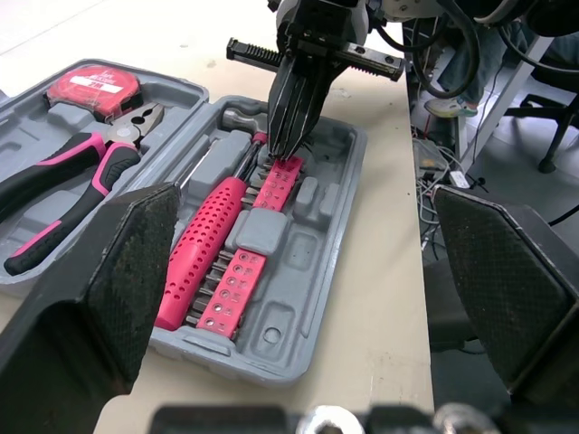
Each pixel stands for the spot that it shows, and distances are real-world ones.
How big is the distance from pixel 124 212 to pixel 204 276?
4.76 inches

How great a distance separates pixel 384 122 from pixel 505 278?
0.301 m

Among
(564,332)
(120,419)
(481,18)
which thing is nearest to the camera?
(564,332)

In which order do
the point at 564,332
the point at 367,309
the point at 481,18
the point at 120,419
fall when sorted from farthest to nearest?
the point at 481,18
the point at 367,309
the point at 120,419
the point at 564,332

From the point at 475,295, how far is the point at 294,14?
7.81 inches

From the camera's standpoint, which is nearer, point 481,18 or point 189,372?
point 189,372

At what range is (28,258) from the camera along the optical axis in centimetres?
17.2

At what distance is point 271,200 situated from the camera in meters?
0.221

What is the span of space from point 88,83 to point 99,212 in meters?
0.252

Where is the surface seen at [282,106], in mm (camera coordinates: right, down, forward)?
(-5, -70, 223)

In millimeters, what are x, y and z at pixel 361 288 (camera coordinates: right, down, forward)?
(41, 42, 206)

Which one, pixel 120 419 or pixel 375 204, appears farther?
pixel 375 204

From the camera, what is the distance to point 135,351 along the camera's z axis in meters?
0.069

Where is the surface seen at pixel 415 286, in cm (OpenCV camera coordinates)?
(7.5, 4.1, 21.1)

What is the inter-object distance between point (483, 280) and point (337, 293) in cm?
13.2

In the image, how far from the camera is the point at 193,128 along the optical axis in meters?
0.250

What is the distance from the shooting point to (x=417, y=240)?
0.785 ft

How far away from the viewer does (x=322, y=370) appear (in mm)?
168

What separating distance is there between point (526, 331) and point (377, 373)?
0.400ft

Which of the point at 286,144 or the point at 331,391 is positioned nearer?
the point at 331,391

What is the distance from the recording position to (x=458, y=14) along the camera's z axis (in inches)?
9.90

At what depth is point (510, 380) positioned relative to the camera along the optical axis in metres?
0.066

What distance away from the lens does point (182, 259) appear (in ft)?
0.603
